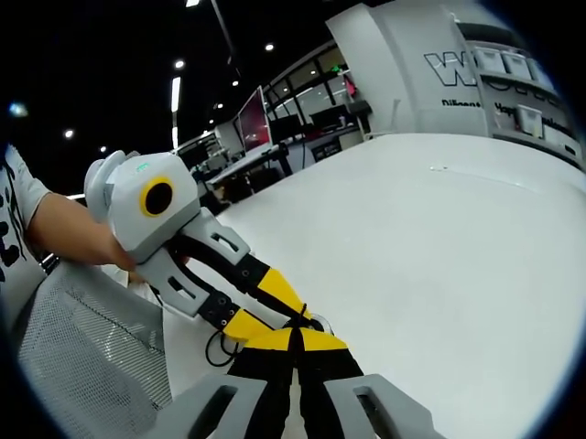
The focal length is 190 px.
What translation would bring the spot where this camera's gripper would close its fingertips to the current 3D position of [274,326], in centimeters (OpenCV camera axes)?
(-2.3, 2.3, 3.8)

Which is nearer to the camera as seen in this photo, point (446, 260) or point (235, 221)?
point (446, 260)

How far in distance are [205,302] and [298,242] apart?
173 mm

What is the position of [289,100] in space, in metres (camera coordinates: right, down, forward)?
(-0.117, -2.887, 3.467)

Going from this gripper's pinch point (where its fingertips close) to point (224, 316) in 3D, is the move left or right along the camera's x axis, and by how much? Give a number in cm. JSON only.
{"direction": "left", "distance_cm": 4.9}

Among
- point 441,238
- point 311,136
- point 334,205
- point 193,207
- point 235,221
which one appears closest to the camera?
point 193,207

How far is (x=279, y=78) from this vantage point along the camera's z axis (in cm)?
307.1

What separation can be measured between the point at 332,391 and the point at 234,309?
8.4 cm

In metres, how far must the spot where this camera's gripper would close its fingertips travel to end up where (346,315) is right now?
0.046

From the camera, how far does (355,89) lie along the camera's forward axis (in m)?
1.770

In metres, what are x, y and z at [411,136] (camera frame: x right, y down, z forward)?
(0.546, -0.456, 0.707)

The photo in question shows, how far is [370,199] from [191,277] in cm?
28.7

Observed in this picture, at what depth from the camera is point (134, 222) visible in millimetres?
87

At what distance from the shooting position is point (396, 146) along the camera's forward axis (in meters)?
0.593

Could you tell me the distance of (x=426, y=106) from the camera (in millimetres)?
1216

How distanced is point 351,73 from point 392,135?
163.6 centimetres

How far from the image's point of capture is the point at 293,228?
314mm

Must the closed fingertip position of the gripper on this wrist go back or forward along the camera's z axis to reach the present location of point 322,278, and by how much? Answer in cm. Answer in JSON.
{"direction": "forward", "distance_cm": 7.1}

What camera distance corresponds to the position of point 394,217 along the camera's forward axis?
0.243 m

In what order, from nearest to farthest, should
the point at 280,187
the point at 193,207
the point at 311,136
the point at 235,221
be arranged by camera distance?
the point at 193,207 → the point at 235,221 → the point at 280,187 → the point at 311,136

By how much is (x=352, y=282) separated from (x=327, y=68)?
367.6cm

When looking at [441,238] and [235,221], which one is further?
[235,221]

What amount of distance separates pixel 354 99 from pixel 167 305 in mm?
2605

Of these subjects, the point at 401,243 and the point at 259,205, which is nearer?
the point at 401,243

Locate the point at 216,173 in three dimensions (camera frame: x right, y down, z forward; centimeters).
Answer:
(-34.6, -26.6, 77.4)

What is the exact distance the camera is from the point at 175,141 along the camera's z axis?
368.5 centimetres

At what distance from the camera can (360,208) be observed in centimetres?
29.6
